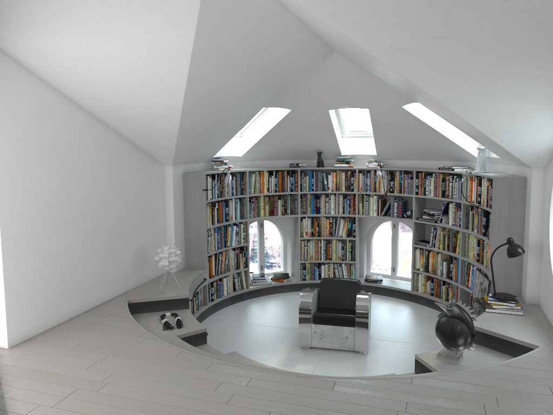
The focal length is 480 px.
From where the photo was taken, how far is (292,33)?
4.51m

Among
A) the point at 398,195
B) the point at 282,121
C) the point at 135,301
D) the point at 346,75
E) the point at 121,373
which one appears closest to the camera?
the point at 121,373

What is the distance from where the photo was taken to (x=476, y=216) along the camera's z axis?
620 cm

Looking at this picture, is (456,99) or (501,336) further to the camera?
(501,336)

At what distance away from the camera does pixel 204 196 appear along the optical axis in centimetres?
663

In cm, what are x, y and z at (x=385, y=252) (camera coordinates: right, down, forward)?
(679, 368, 2988)

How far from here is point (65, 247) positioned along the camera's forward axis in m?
4.78

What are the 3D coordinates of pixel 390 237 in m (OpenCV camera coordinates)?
(7.12, 2.76, 29.84)

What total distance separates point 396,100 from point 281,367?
3571 mm

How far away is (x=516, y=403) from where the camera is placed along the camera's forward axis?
324cm

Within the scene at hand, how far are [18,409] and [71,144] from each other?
255cm

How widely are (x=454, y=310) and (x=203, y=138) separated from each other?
11.7 ft

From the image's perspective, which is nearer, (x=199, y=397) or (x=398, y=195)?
(x=199, y=397)

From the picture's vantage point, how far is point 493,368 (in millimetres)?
3740

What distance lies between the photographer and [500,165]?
6142 millimetres

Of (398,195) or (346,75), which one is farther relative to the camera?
(398,195)

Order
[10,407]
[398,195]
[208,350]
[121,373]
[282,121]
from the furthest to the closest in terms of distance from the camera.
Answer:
[398,195] > [282,121] > [208,350] > [121,373] > [10,407]

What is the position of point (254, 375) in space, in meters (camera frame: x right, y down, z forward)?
(-0.17, 1.39, 3.65)

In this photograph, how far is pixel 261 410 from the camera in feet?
10.4

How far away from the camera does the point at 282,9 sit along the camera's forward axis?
12.8ft

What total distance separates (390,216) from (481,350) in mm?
3251

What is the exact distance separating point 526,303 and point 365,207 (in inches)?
118

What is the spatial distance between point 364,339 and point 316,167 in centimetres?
312
